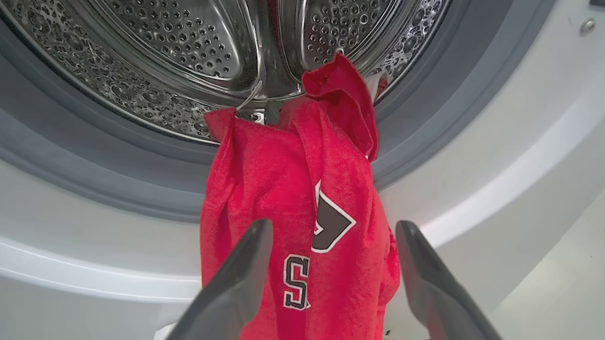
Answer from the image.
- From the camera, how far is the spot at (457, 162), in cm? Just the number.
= 21.2
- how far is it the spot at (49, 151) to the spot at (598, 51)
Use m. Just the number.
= 0.313
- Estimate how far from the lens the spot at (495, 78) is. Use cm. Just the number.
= 17.8
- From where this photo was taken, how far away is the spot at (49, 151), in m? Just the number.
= 0.182
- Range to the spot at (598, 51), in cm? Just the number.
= 16.2
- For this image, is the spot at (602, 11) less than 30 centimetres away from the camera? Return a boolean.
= True
